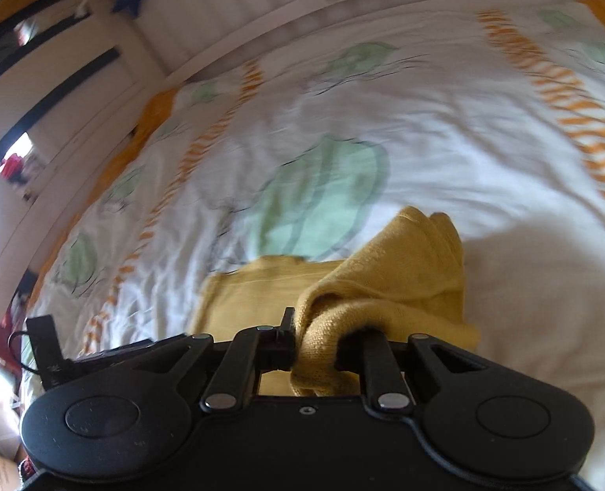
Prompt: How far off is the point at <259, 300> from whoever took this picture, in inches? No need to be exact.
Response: Around 12 in.

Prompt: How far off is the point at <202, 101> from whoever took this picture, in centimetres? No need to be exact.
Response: Around 96 cm.

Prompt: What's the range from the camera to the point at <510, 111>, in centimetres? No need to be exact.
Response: Its depth is about 30 cm.

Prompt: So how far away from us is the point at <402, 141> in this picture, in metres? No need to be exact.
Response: About 0.36 m.

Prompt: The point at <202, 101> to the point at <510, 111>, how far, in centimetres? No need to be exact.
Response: 100 cm or so.

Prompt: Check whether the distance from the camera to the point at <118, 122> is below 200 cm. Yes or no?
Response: yes

